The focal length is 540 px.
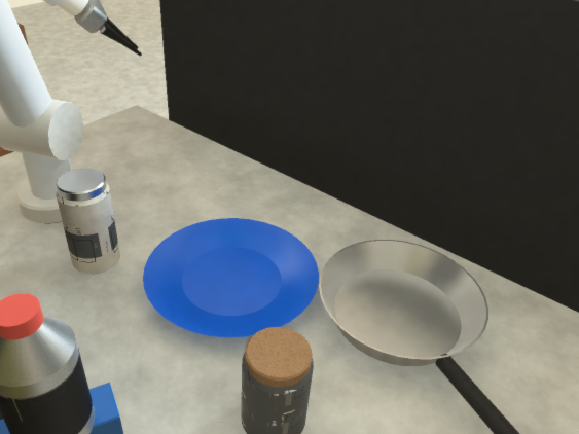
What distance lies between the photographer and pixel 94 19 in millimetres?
1010

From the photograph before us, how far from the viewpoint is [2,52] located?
2.381 ft

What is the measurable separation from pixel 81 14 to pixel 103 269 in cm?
51.1

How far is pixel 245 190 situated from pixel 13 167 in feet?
1.528

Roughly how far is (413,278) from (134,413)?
0.466 metres

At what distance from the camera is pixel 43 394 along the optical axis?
1.193ft

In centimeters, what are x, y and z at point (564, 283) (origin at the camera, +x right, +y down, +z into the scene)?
(47.5, 11.5, 94.0)

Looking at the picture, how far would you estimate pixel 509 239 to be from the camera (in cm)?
96.7

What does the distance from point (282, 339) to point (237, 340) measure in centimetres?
17.2

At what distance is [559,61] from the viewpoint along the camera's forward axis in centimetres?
79.0

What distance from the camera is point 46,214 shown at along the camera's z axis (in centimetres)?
90.2

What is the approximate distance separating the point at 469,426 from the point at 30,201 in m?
0.764

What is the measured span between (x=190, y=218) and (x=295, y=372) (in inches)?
18.56

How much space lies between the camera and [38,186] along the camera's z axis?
0.900 metres

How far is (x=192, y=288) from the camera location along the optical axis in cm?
80.9

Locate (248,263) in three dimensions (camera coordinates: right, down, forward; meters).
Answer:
(-0.066, 0.076, 0.862)

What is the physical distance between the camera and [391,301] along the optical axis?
0.815 meters

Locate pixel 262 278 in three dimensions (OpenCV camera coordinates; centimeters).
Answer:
(-4.2, 9.6, 83.8)
